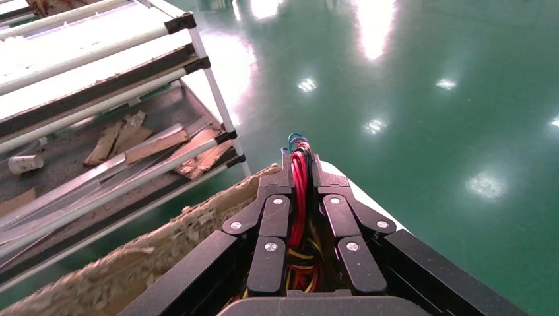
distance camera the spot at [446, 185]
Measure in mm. Depth: 1264 millimeters.
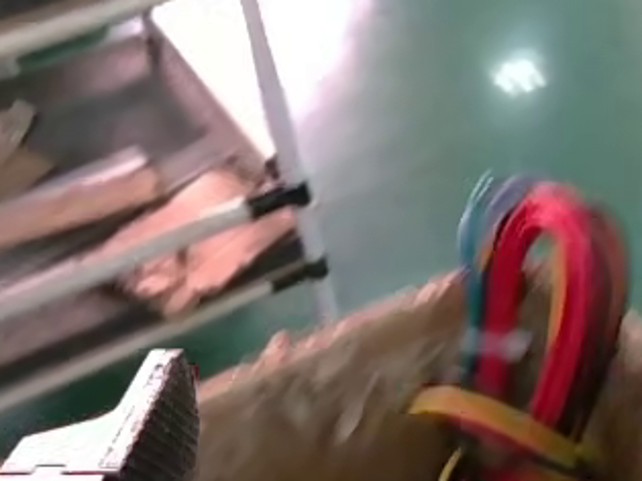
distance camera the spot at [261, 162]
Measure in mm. Depth: 1212 millimeters.
